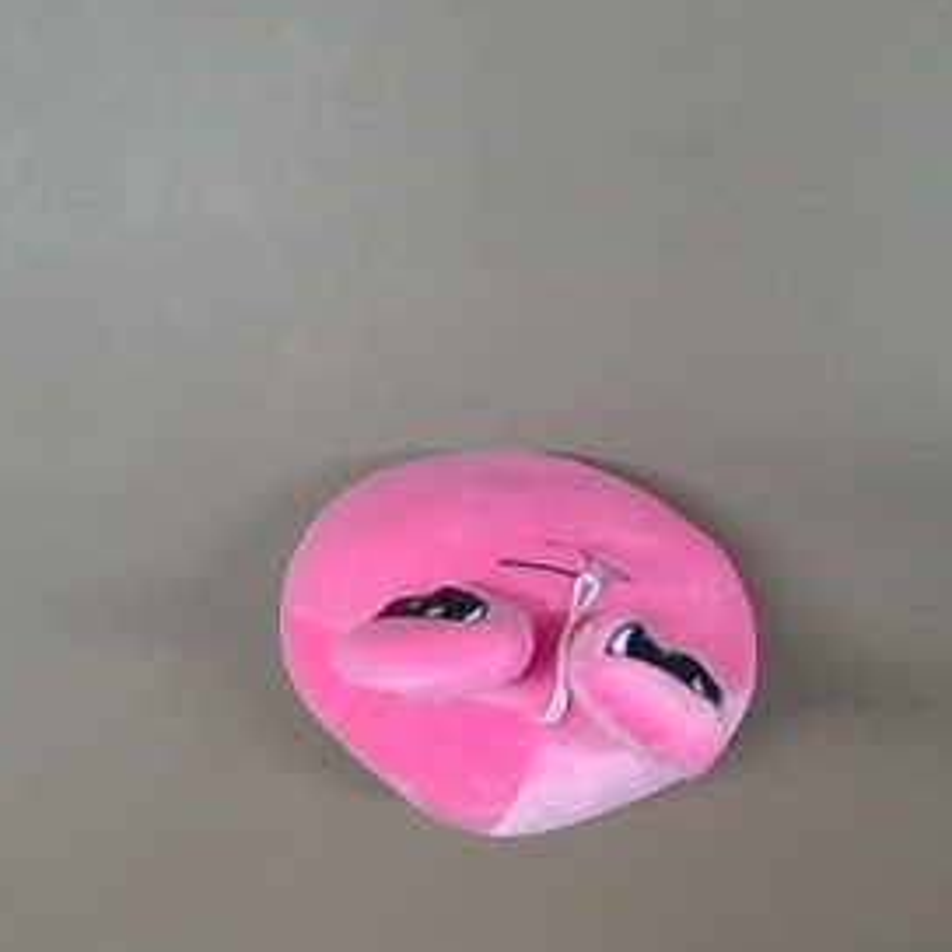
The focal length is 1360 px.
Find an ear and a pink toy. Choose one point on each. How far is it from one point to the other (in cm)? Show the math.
Ear: at (449, 642), depth ≈ 41.5 cm
Pink toy: at (519, 635), depth ≈ 42.5 cm
Difference across the image ≈ 2.2 cm
Depth difference = 42.5 - 41.5 = 1.0 cm
Straight-line distance = sqrt(difference across the image^2 + depth difference^2) = sqrt(2.2^2 + 1.0^2) = 2.4 cm
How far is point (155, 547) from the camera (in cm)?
59.2
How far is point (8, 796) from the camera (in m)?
0.626
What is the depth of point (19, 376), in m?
0.577
